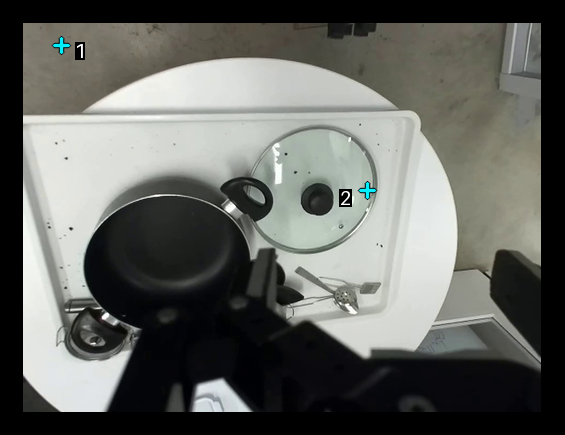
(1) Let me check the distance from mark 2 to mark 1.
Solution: 101.5 cm
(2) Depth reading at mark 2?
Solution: 75.3 cm
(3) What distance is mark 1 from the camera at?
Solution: 119.1 cm
